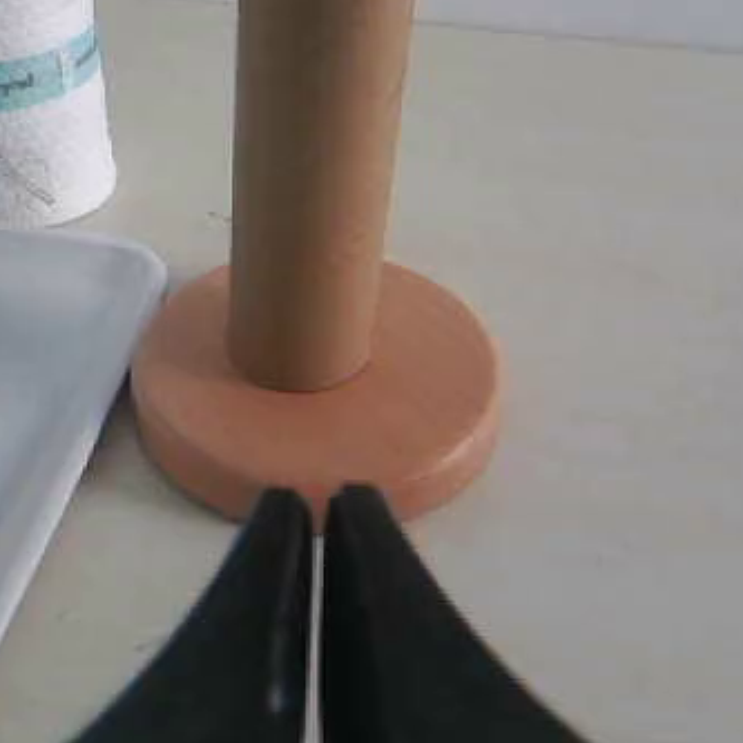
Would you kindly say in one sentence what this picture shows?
It shows a gripper's dark fingers in front of a brown tube on a round wooden stand, with a pale tray and a white roll off to the left.
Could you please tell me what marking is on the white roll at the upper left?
A teal band with dark lettering
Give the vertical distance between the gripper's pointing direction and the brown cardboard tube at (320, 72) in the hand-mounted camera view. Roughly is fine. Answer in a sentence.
In the wrist view, the vertical jog that puts the tool tip in line with the brown cardboard tube at (320, 72) is 2 centimeters up.
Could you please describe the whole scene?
A brown tube stands upright on a round wooden base, on a pale surface. To the left are part of a light grey tray and a white roll with a teal band. The gripper's two dark fingers reach in from the bottom edge.
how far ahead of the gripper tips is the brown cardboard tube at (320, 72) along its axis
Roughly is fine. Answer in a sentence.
The remaining forward travel before the fingers are even with the brown cardboard tube at (320, 72) is 20 centimeters.
